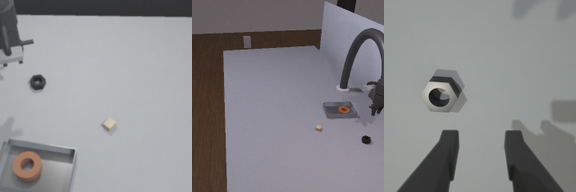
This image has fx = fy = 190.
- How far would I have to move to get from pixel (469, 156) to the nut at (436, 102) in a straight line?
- ~4.0 in
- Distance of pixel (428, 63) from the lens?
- ~9.2 in
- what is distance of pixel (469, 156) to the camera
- ~11.4 in
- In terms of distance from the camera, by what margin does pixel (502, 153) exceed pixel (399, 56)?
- ~2.2 in
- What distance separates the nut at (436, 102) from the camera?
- ~9.6 in
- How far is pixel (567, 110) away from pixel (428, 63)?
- ~7.5 in
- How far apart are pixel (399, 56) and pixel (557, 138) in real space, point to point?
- ~9.3 in
